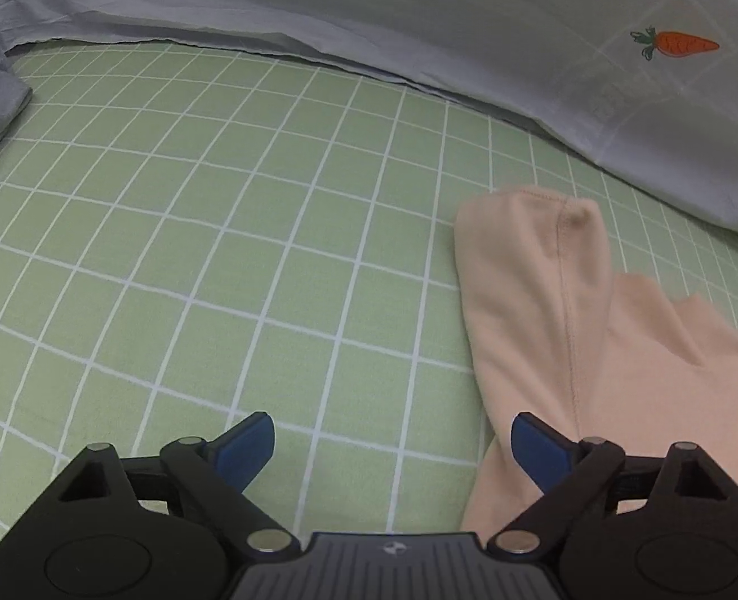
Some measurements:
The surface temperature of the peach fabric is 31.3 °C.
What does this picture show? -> A robot gripper is held over a green cloth with a white grid pattern, with a peach fabric item on the right and grey fabric with a carrot print along the top.
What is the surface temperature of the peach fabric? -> The peach fabric's surface temperature is 31.3 °C.
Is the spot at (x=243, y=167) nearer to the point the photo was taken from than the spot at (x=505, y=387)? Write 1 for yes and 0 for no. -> 0
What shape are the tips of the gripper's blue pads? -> The blue pads have rounded tips.
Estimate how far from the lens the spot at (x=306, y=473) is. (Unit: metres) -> It's 0.166 m away.
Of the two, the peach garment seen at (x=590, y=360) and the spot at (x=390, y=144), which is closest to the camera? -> The peach garment seen at (x=590, y=360) is closer to the camera.
